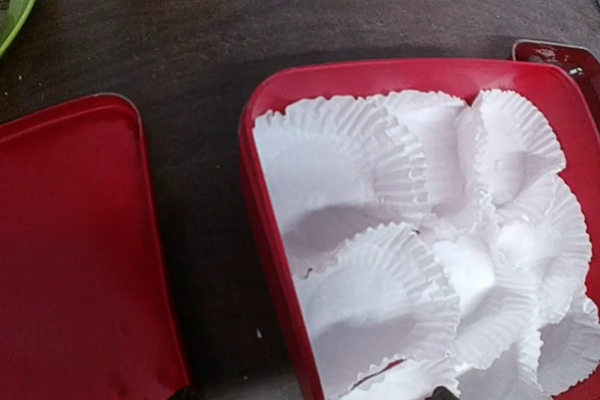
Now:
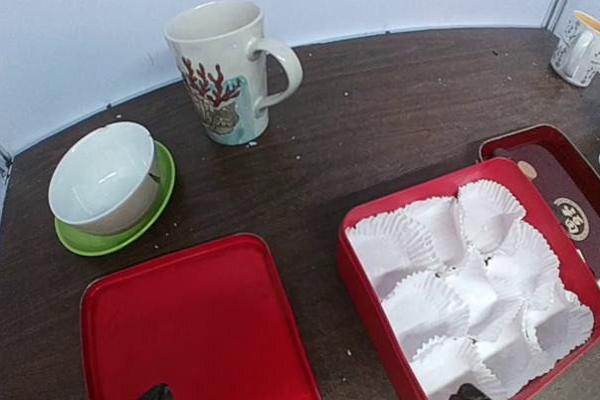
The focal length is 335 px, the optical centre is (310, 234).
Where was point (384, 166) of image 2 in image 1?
[374, 24]
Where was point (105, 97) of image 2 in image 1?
out of view
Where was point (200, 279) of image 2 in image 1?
[33, 171]
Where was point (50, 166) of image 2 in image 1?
out of view
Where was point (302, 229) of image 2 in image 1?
[213, 95]
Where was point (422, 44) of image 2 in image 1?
out of view
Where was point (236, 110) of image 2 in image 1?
out of view
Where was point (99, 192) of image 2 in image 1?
out of view
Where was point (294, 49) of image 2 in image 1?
out of view
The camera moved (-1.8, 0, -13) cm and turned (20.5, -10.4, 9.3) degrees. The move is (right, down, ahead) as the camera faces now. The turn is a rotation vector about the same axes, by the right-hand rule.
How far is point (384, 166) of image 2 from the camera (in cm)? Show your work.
Match in image 1: (374, 24)
Lens distortion: too large to triangulate
Estimated depth ≈ 33.7 cm
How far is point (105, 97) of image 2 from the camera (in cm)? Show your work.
Match in image 1: out of view, so can't triangulate
Estimated depth ≈ 41.9 cm
